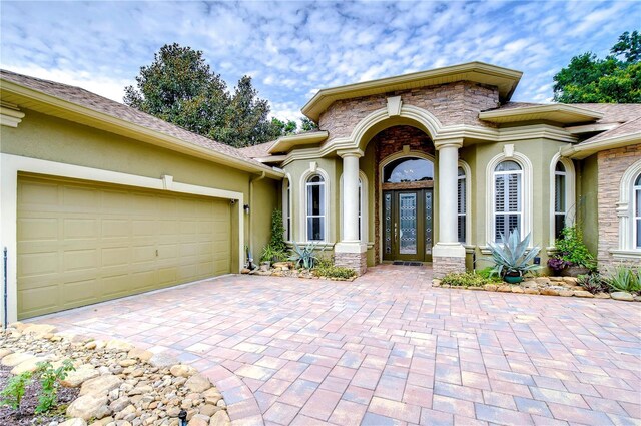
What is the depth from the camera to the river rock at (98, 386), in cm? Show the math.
Opposite edges: (80, 389), (122, 381)
Actual span across the view ≈ 33.7 cm
Span in pixels = √((122 - 80)² + (389 - 381)²) = 43 px
Focal length ≈ 290 px
Depth = focal length · actual span / span in pixels = 290 · 33.7 / 43 = 227.3 cm
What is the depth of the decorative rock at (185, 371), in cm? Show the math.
Opposite edges: (169, 369), (197, 371)
Actual span across the view ≈ 24.8 cm
Span in pixels = √((197 - 169)² + (371 - 369)²) = 28 px
Depth = focal length · actual span / span in pixels = 290 · 24.8 / 28 = 256.9 cm
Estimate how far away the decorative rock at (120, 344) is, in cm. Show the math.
Opposite edges: (107, 343), (132, 347)
Actual span across the view ≈ 27.2 cm
Span in pixels = √((132 - 107)² + (347 - 343)²) = 25 px
Depth = focal length · actual span / span in pixels = 290 · 27.2 / 25 = 315.5 cm
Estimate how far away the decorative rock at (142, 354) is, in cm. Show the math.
Opposite edges: (129, 351), (152, 357)
Actual span across the view ≈ 23.8 cm
Span in pixels = √((152 - 129)² + (357 - 351)²) = 24 px
Depth = focal length · actual span / span in pixels = 290 · 23.8 / 24 = 287.6 cm
